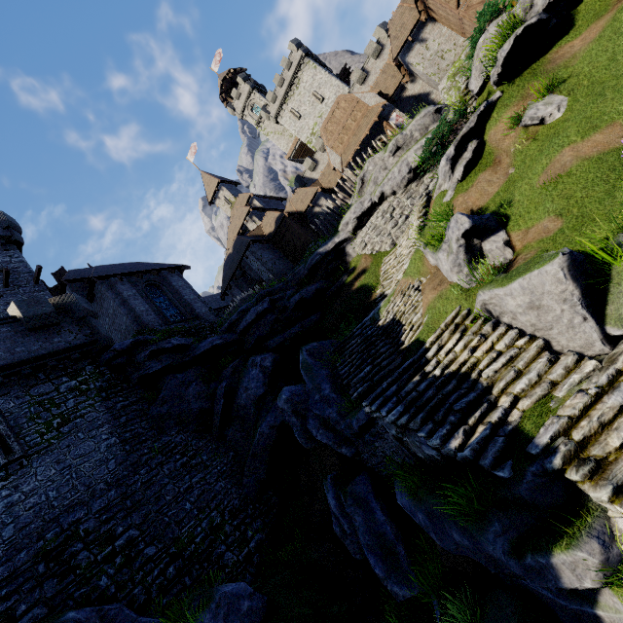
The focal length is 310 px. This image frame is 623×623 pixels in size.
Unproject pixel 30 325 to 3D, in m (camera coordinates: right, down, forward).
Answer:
(-13.97, 0.70, 15.49)

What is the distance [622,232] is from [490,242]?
3.11 metres

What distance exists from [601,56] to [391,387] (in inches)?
417

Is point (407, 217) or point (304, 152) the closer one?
point (407, 217)

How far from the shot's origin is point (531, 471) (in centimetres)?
500

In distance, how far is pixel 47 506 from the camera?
11.8 metres

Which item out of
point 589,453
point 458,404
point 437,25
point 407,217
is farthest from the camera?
point 437,25

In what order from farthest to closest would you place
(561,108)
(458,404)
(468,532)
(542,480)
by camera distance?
(561,108) > (458,404) > (468,532) > (542,480)

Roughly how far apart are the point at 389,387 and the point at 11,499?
14.3 meters

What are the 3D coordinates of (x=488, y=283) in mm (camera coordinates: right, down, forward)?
(4679, -735, 8250)

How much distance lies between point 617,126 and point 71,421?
2148 centimetres

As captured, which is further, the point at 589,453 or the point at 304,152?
the point at 304,152

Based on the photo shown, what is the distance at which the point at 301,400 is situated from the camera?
519 inches

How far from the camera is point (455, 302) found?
30.4 ft

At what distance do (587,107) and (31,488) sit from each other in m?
21.9

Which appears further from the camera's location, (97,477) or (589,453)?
(97,477)

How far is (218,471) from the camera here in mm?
15266

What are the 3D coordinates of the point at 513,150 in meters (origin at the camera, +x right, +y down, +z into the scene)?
(6.50, -5.18, 10.02)

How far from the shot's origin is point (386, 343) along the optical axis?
461 inches

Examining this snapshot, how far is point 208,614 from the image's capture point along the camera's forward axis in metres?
8.97

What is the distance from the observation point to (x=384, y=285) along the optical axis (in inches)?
667

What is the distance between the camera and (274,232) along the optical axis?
3005 cm

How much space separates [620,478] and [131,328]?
71.7 ft
